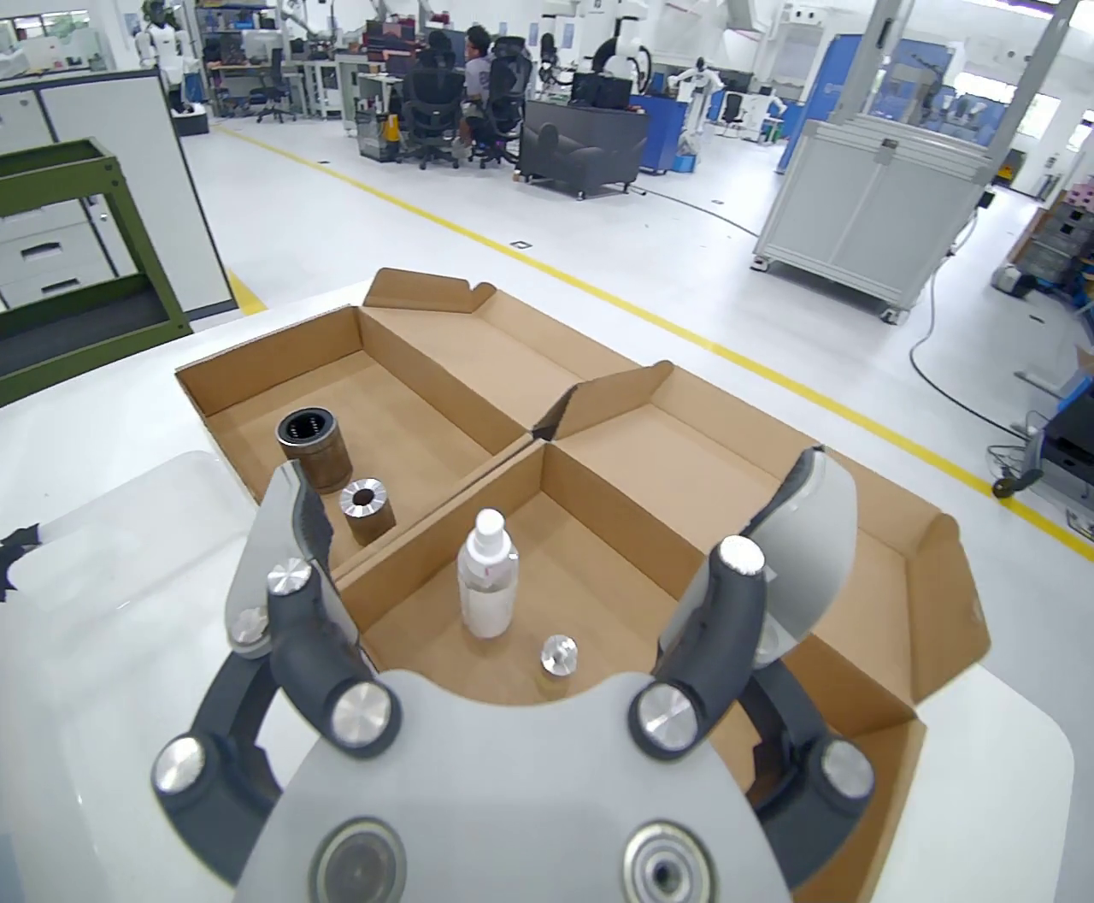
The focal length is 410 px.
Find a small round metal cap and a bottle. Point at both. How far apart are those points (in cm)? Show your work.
Small round metal cap: pixel (557, 656), depth ≈ 26.3 cm
Bottle: pixel (486, 584), depth ≈ 25.1 cm
Difference across the image ≈ 6.9 cm
Depth difference = 26.3 - 25.1 = 1.2 cm
Straight-line distance = sqrt(difference across the image^2 + depth difference^2) = sqrt(6.9^2 + 1.2^2) = 7.0 cm
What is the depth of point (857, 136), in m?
1.802
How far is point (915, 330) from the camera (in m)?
2.098
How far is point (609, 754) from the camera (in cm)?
5.4
